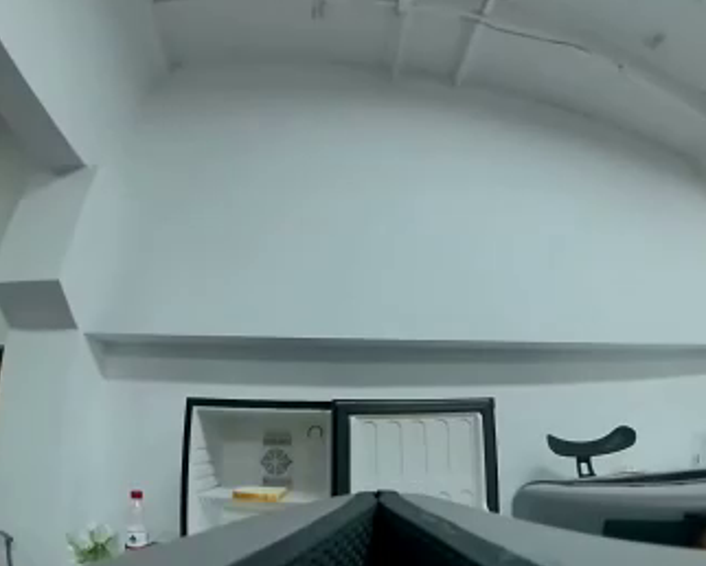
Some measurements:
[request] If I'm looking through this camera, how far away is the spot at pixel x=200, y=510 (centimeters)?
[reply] 70.9 centimeters
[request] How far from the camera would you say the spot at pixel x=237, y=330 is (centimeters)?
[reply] 108.1 centimeters
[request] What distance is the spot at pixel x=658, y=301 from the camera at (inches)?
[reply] 51.5 inches
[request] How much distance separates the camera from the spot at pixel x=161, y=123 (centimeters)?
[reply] 146.5 centimeters
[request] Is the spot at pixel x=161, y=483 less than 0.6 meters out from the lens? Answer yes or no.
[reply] no
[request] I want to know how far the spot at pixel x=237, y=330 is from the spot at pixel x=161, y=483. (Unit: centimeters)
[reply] 63.4 centimeters
